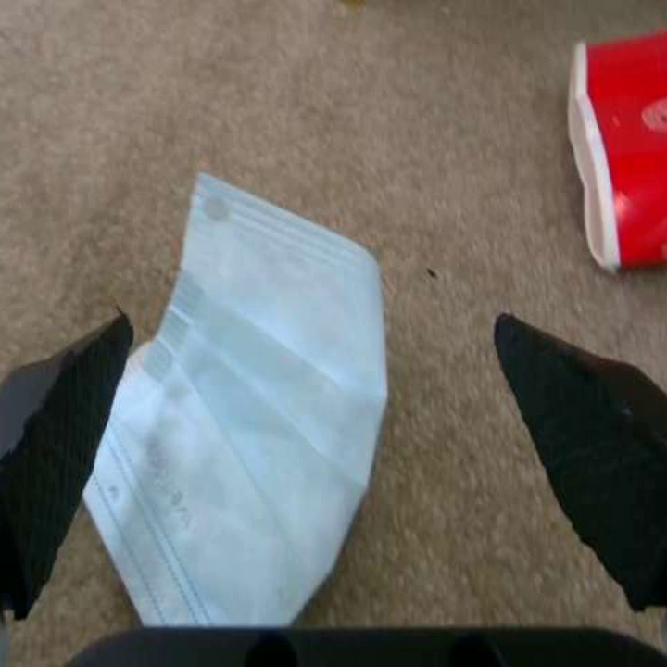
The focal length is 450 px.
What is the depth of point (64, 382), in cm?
9.3
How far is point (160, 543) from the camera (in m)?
0.14
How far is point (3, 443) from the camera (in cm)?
7.8
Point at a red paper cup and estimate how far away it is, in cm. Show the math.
Location: (646, 94)
Edges: (644, 37), (644, 265)
Apparent size = 265 - 37 = 228 px
Actual size ≈ 12.2 cm
Depth = focal length × actual size / apparent size = 450 × 12.2 / 228 = 24.1 cm
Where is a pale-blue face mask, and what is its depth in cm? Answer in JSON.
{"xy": [226, 487], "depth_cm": 14.4}
